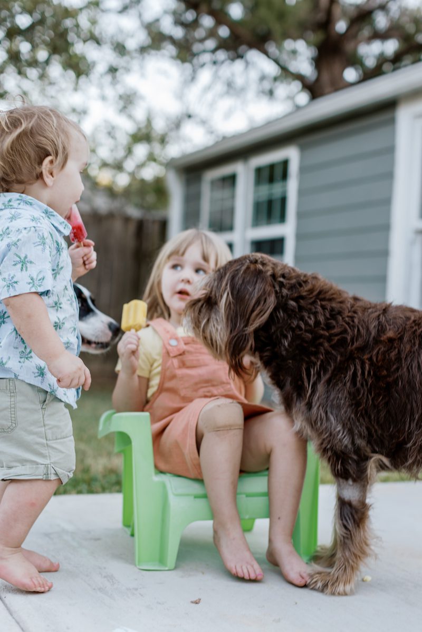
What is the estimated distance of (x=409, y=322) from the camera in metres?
2.43

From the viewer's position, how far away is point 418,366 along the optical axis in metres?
2.35

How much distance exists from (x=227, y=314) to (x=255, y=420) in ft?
1.67

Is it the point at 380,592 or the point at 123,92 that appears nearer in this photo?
the point at 380,592

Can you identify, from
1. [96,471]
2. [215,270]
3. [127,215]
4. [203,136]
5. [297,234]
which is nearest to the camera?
[215,270]

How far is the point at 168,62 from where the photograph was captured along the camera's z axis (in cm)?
1370

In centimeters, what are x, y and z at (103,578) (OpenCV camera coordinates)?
(-39, 96, 246)

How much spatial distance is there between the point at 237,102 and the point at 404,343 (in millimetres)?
13818

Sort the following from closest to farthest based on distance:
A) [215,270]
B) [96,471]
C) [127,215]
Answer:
[215,270], [96,471], [127,215]

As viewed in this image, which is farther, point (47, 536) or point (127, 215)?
point (127, 215)

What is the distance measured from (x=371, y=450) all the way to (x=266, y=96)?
14031 millimetres

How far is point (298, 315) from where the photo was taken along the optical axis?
98.9 inches

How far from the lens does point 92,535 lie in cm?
305

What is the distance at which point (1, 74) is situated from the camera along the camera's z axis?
9547 mm

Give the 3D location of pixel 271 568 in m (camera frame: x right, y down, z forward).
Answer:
(0.24, 1.01, 2.70)

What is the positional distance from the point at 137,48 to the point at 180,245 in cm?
1068

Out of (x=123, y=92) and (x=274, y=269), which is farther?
(x=123, y=92)

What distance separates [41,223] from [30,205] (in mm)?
105

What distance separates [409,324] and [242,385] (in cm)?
95

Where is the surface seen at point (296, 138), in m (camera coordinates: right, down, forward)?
(1.06, -2.21, 8.43)

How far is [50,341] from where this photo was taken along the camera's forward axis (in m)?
2.11

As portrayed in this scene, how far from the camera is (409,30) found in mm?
14180

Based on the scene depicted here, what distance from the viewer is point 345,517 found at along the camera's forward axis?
2443mm
